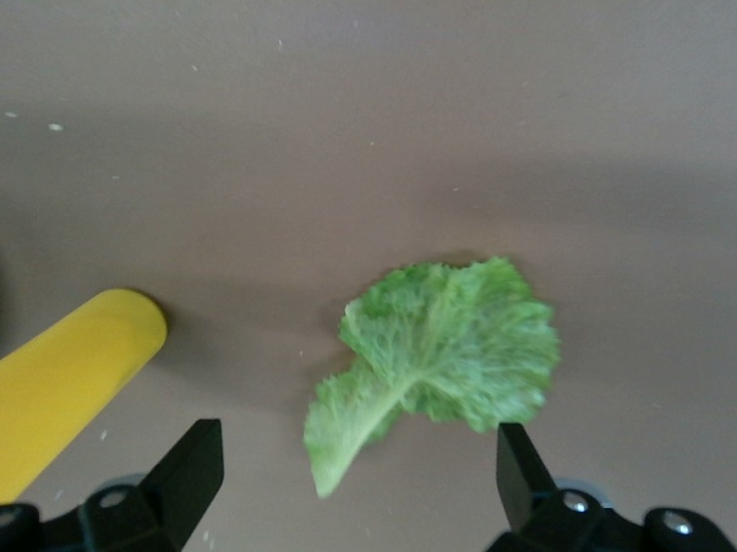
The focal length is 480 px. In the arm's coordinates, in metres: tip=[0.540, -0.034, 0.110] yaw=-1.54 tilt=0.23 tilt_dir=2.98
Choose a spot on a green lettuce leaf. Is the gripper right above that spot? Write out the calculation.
Green lettuce leaf: at (447, 344)
Going straight down, the gripper lands at: (381, 305)
Error right in the picture ≈ 0.036 m
Error up in the picture ≈ -0.020 m
Picture right, in the arm's axes = (cos(yaw), sin(yaw)) = (cos(-1.54), sin(-1.54)) = (0.031, -1.000)
Picture up, in the arm's axes = (-sin(yaw), cos(yaw)) = (1.000, 0.031)
Move = error right · picture right + error up · picture up = 0.036 · (0.031, -1.000) + (-0.020) · (1.000, 0.031) = (-0.019, -0.037) m
New position = tip + move = (0.540, -0.034) + (-0.019, -0.037) = (0.521, -0.071) m
Distance to move = √((-0.019)² + (-0.037)²) = 0.042 m
Lined up (within 0.02 m)? 0.042 ≥ 0.02, so no
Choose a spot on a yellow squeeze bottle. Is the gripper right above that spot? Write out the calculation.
Yellow squeeze bottle: at (67, 382)
Going straight down, the gripper lands at: (381, 305)
Error right in the picture ≈ -0.135 m
Error up in the picture ≈ -0.009 m
Picture right, in the arm's axes = (cos(yaw), sin(yaw)) = (cos(-1.54), sin(-1.54)) = (0.031, -1.000)
Picture up, in the arm's axes = (-sin(yaw), cos(yaw)) = (1.000, 0.031)
Move = error right · picture right + error up · picture up = -0.135 · (0.031, -1.000) + (-0.009) · (1.000, 0.031) = (-0.013, 0.135) m
New position = tip + move = (0.540, -0.034) + (-0.013, 0.135) = (0.527, 0.101) m
Distance to move = √((-0.013)² + 0.135²) = 0.136 m
Lined up (within 0.02 m)? 0.136 ≥ 0.02, so no
